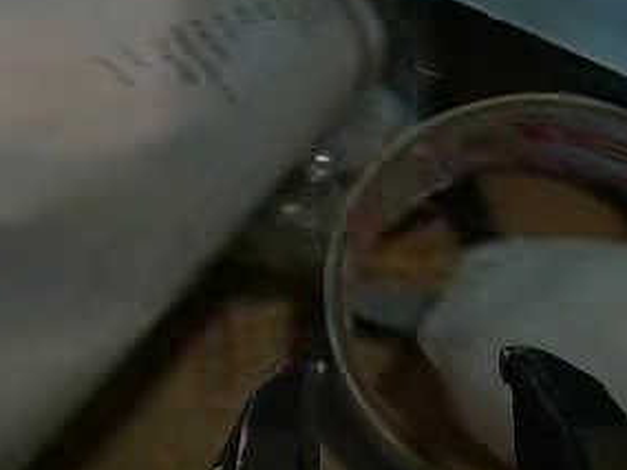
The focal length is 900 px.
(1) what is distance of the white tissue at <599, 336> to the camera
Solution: 142mm
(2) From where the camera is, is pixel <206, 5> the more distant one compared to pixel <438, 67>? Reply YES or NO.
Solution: NO
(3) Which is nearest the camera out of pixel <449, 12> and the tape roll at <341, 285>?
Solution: the tape roll at <341, 285>
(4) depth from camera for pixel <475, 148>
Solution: 183mm
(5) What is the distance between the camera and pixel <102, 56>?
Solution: 133mm
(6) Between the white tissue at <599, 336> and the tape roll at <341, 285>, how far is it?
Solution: 44mm
